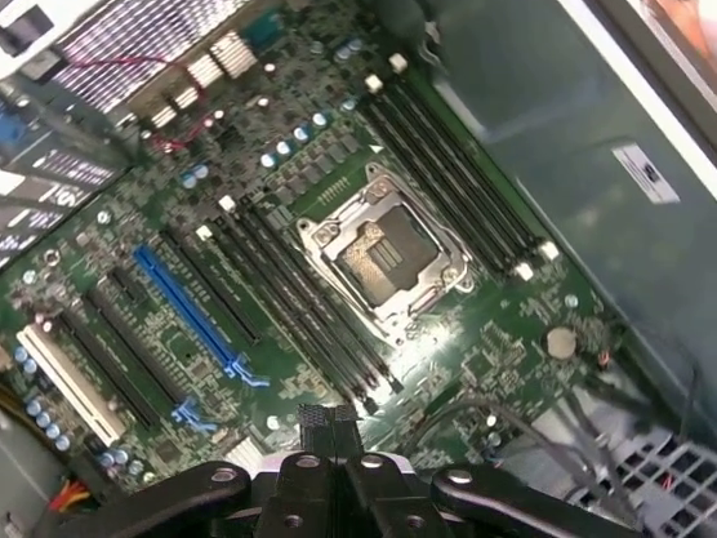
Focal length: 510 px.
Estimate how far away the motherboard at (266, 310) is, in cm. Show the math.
Real size: about 31.9 cm
Edge pixels: (81, 457), (477, 144)
Apparent size = sqrt((477 - 81)^2 + (457 - 144)^2) = 505 px
Depth = focal length * real size / apparent size = 510 * 31.9 / 505 = 32.2 cm
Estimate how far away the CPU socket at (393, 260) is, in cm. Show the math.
Real size: about 8.5 cm
Edge pixels: (341, 205), (434, 302)
Apparent size = sqrt((434 - 341)^2 + (302 - 205)^2) = 134 px
Depth = focal length * real size / apparent size = 510 * 8.5 / 134 = 32.4 cm
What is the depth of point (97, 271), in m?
0.320
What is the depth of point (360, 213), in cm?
31.9
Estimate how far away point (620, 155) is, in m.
0.225
